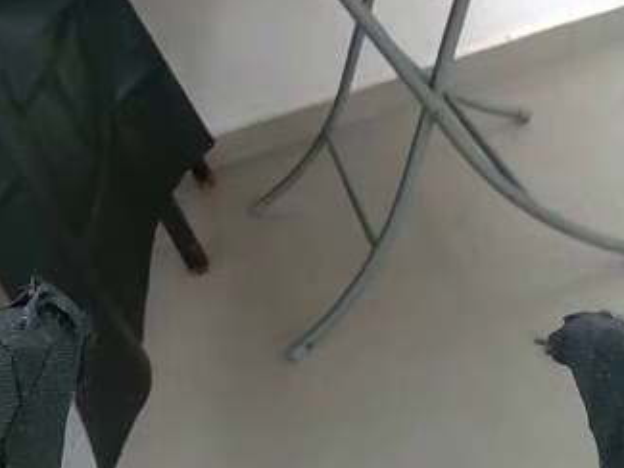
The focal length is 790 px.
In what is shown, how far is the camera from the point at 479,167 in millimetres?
1030

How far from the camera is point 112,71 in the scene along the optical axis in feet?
3.89

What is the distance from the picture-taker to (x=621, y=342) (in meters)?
0.09

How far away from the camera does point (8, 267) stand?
0.68 m

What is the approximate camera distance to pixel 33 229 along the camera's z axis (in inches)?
27.51

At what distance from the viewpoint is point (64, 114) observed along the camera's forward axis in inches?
35.89

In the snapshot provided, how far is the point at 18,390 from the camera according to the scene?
80 mm

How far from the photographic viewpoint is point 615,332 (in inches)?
3.72
